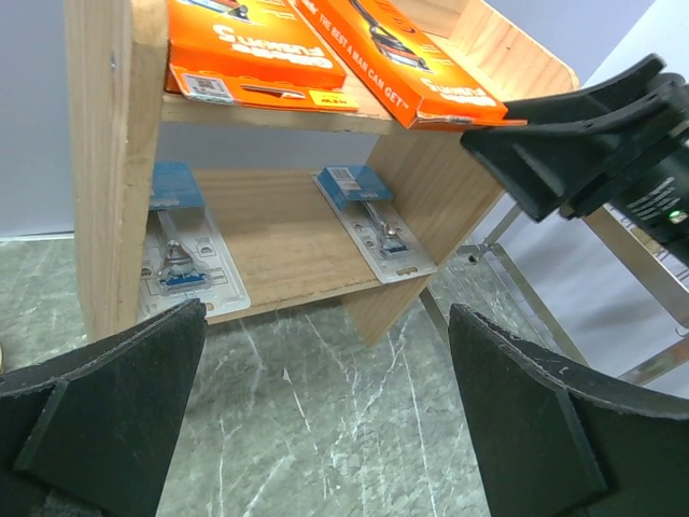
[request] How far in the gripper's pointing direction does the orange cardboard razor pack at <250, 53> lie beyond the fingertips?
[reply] The orange cardboard razor pack at <250, 53>: 135 mm.
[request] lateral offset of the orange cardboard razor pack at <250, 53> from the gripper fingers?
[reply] That's 43 mm to the left.
